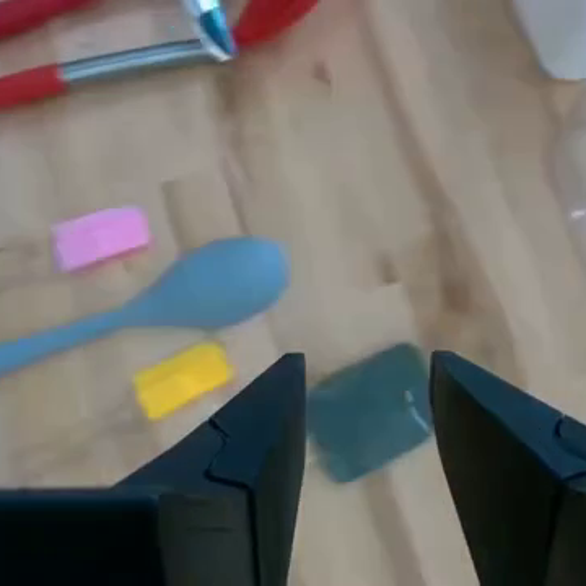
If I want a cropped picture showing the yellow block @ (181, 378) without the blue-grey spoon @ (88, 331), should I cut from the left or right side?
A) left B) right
A
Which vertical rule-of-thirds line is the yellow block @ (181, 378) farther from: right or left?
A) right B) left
A
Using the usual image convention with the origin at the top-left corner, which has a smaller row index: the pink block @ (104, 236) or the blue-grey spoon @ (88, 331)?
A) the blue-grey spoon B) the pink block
B
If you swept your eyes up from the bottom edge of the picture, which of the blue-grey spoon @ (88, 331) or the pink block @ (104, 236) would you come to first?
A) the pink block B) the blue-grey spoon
B
